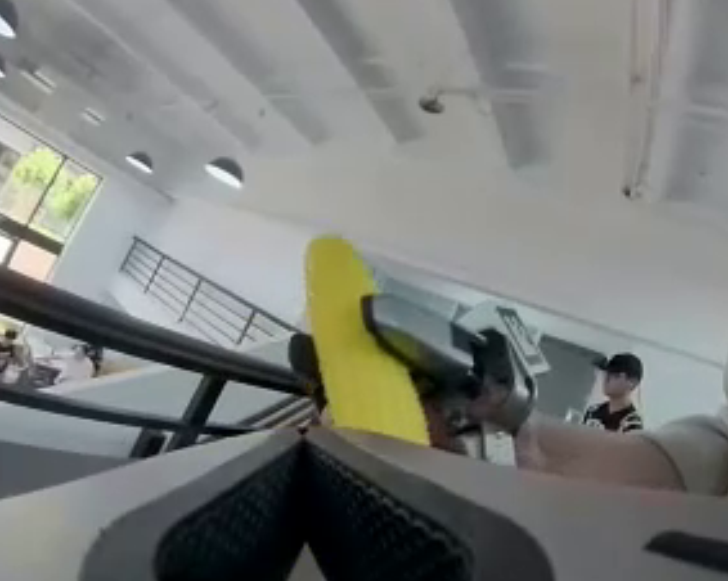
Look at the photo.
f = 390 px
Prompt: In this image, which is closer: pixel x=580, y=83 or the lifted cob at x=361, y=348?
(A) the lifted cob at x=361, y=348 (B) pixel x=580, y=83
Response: A

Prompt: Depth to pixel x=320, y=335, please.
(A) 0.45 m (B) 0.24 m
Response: B

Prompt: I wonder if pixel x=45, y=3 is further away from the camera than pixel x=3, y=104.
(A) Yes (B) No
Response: B

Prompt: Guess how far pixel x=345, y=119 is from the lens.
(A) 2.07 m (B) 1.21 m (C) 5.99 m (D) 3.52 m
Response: D

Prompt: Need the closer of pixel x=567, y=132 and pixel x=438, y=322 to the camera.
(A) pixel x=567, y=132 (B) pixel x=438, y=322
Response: B

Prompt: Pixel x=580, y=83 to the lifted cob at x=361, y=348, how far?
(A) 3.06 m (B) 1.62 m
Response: A

